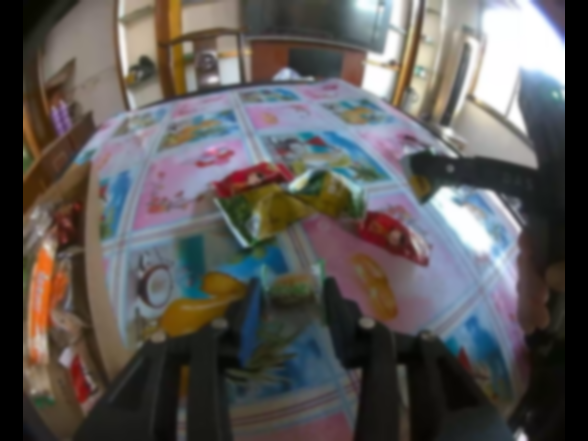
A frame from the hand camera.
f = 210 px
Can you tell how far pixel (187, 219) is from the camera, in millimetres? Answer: About 162 mm
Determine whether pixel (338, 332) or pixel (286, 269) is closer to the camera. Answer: Pixel (338, 332)
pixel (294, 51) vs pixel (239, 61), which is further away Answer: Pixel (294, 51)
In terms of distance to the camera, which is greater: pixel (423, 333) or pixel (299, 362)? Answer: Pixel (299, 362)
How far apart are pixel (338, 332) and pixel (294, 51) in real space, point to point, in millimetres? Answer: About 1763 mm
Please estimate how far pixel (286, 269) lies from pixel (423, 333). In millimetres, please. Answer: About 96 mm
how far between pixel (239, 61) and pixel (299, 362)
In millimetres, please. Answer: About 1169 mm
